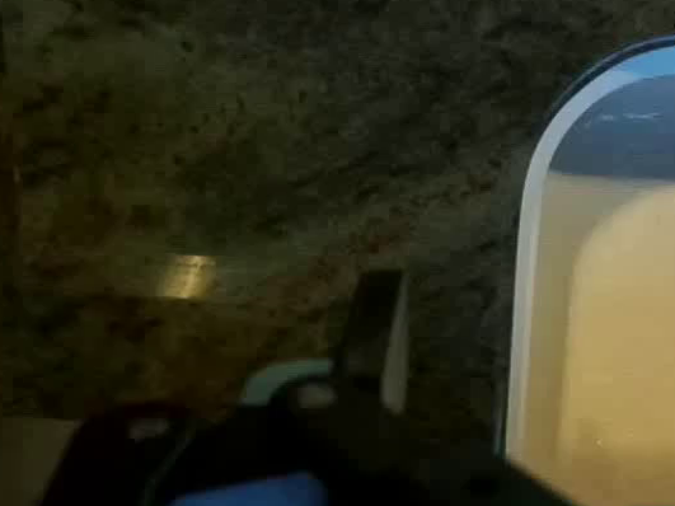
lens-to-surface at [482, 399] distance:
39.3 cm
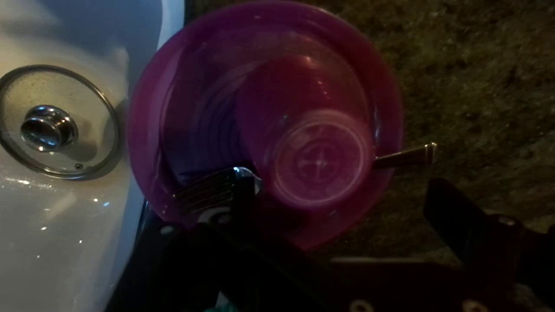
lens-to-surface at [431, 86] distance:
23.0 cm
